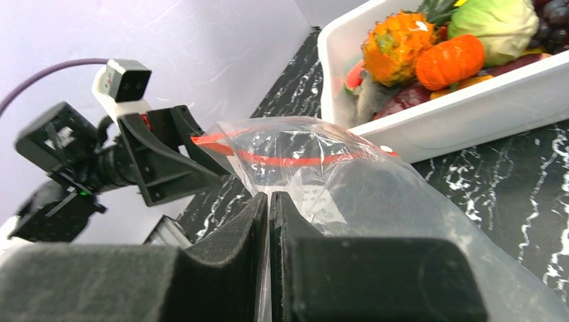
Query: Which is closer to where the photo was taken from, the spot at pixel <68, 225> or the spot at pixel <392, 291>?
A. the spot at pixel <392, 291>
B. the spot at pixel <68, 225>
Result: A
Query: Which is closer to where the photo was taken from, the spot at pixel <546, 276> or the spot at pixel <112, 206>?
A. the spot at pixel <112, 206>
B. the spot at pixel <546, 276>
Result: B
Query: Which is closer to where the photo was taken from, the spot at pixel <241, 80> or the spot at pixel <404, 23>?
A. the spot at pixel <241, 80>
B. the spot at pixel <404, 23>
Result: B
